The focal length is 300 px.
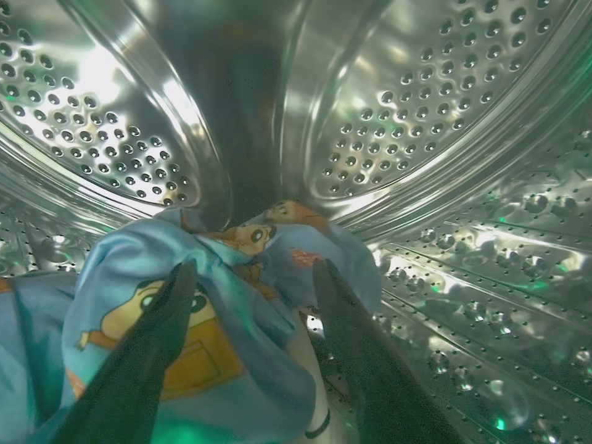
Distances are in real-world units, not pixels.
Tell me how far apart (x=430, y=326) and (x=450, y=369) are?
30 mm

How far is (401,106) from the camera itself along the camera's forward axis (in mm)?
225

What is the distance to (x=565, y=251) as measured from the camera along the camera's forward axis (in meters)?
0.184

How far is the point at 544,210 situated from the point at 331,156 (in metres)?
0.143

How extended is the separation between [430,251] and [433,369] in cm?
8.5

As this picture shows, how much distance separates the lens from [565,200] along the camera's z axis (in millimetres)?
189

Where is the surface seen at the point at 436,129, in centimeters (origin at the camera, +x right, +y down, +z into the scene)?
(10.6, -6.9, 23.7)

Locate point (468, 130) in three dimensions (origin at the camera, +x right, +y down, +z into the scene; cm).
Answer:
(12.8, -6.8, 23.5)

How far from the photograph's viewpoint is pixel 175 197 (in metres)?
0.266

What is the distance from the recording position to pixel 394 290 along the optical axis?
25.6 cm

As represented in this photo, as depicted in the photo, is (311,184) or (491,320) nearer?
(491,320)

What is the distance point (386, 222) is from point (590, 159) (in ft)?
0.433

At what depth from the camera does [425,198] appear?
0.836 feet

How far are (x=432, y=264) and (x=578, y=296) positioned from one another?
8.5cm

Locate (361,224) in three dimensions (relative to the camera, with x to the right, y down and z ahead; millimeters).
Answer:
(57, 3, 275)

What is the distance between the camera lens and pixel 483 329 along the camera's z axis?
204 mm

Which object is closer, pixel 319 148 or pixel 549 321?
pixel 549 321

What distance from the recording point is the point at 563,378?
0.167 meters

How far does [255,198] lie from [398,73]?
14.8cm

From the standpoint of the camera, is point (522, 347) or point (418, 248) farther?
point (418, 248)

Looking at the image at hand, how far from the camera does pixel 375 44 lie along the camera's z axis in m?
0.199
